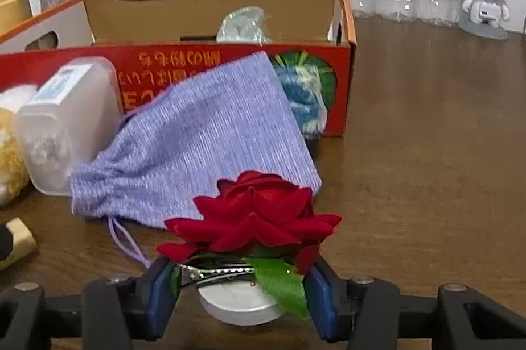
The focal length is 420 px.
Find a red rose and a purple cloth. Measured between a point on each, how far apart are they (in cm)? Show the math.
Red rose: at (254, 211), depth ≈ 12.3 cm
Purple cloth: at (222, 123), depth ≈ 25.2 cm
Offset in the image plane ≈ 4.0 cm
Depth offset = 25.2 - 12.3 = 12.9 cm
Total distance = sqrt(offset in the image plane^2 + depth offset^2) = sqrt(4.0^2 + 12.9^2) = 13.5 cm
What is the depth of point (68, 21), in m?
0.47
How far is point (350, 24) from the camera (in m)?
0.30
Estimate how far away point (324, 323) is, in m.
0.10
